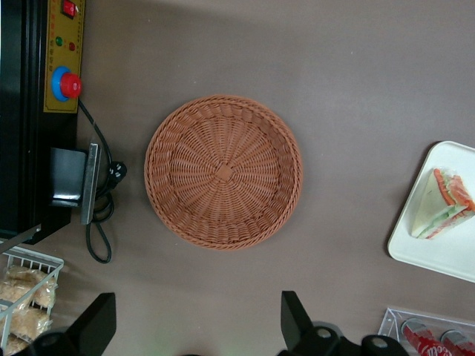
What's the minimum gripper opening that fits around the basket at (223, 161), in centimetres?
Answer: It's about 29.1 centimetres across.
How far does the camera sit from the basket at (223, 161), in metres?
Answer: About 0.565 metres from the camera.
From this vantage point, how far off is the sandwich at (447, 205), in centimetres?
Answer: It's 50.5 centimetres away.
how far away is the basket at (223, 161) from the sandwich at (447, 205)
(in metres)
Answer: 0.412 metres or so.
